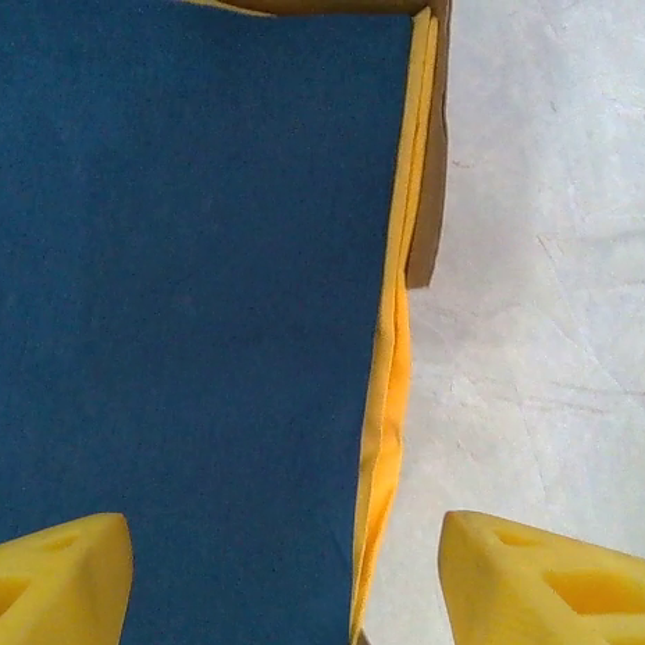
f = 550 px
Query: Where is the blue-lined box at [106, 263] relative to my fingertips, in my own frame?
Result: left 4 cm, up 3 cm and forward 5 cm
